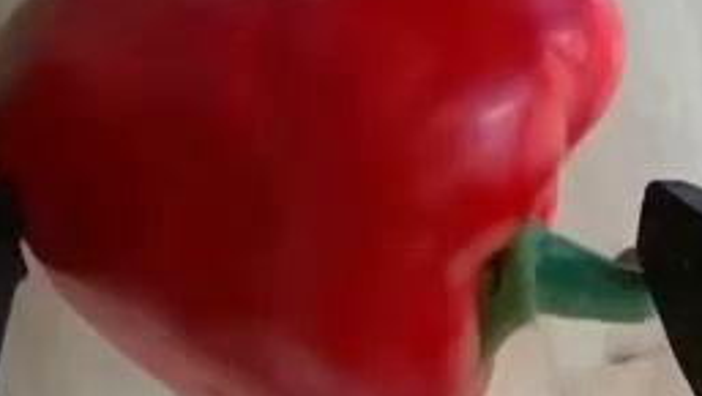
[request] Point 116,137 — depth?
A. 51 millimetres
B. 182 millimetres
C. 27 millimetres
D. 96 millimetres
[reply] D
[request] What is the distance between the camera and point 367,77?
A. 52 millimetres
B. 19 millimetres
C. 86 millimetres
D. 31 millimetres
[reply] C
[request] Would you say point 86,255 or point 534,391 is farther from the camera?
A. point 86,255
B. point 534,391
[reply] B
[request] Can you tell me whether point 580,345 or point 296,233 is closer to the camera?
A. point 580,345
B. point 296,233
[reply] B
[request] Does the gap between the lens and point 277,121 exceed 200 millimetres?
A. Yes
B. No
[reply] B
